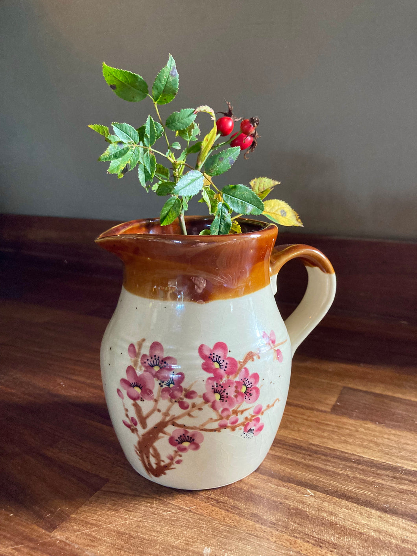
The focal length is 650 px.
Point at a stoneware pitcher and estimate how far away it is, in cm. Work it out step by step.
Location: (202, 347)
Edges: (178, 487), (242, 218)
Size in pixels = √((242 − 178)² + (487 − 218)²) = 277 px
True size ≈ 15.8 cm
Distance = focal length × true size / size in pixels = 650 × 15.8 / 277 = 37.1 cm
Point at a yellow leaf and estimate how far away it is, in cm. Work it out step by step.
Location: (208, 137)
Edges: (198, 167), (209, 106)
Size in pixels = √((209 − 198)² + (167 − 106)²) = 62 px
True size ≈ 3.6 cm
Distance = focal length × true size / size in pixels = 650 × 3.6 / 62 = 37.7 cm
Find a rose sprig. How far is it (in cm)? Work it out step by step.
Location: (178, 164)
Edges: (103, 74), (302, 224)
Size in pixels = √((302 − 103)² + (224 − 74)²) = 249 px
True size ≈ 14.1 cm
Distance = focal length × true size / size in pixels = 650 × 14.1 / 249 = 36.8 cm
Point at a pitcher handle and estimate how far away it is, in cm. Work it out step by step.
Location: (313, 290)
Edges: (293, 354), (304, 245)
Size in pixels = √((304 − 293)² + (354 − 245)²) = 110 px
True size ≈ 7.3 cm
Distance = focal length × true size / size in pixels = 650 × 7.3 / 110 = 43.1 cm
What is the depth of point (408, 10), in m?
0.561
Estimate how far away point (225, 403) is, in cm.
36.8
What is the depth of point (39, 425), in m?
0.469
